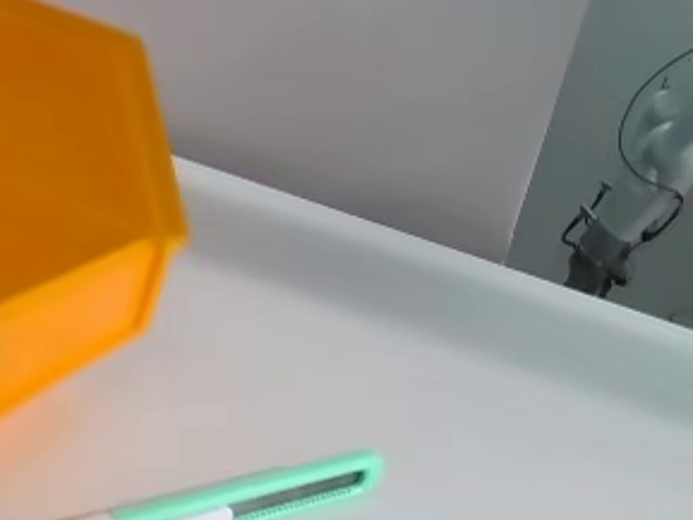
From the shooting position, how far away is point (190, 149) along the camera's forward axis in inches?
33.37

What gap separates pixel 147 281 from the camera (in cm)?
49.4

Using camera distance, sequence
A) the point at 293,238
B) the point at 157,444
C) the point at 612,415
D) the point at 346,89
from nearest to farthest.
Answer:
the point at 157,444 → the point at 612,415 → the point at 293,238 → the point at 346,89

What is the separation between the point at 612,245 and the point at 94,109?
1538 mm

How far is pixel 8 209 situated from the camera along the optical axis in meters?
0.50

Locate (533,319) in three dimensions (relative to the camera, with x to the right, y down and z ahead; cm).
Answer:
(9.1, 3.0, 71.4)

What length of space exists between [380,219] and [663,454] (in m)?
0.29

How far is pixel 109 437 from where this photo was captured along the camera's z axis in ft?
1.60

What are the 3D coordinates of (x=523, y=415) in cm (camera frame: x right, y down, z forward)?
(7.3, 6.4, 59.9)

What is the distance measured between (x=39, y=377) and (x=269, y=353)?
0.16 metres

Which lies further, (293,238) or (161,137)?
(293,238)

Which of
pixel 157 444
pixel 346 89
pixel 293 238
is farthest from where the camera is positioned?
pixel 346 89

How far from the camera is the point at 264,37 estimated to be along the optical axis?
0.82 metres

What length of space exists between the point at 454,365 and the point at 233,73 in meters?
0.28

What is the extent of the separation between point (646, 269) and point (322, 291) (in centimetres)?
186.3

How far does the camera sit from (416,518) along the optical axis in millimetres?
492

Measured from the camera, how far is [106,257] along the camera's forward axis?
464 millimetres

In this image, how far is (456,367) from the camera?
0.63m

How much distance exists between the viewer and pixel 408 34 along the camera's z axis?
81.4 cm

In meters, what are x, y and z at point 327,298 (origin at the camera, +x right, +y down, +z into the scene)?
(-0.009, 0.017, 0.662)

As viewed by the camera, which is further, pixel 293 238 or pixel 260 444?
pixel 293 238

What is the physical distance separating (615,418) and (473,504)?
0.437ft

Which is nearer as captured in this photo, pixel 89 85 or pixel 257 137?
pixel 89 85
